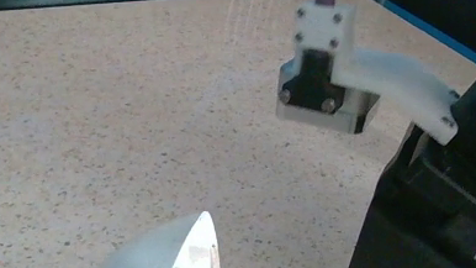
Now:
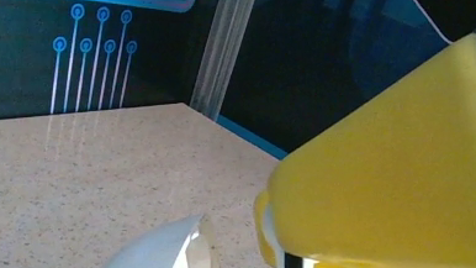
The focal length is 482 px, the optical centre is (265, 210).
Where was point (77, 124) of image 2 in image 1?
[254, 4]
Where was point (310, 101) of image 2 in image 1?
out of view
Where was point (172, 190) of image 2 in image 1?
hidden
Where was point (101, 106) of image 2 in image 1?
out of view
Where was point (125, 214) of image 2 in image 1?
hidden
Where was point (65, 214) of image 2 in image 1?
[252, 79]
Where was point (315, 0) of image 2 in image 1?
out of view
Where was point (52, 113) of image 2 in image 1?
out of view
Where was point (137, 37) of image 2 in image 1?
out of view
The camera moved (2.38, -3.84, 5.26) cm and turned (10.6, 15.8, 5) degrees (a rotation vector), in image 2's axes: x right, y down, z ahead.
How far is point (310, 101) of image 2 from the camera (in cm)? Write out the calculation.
In image 1: out of view, so can't triangulate
Depth by eye ≈ 73.0 cm
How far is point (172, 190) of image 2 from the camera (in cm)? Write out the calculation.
In image 1: hidden, so can't triangulate
Depth by eye ≈ 52.6 cm
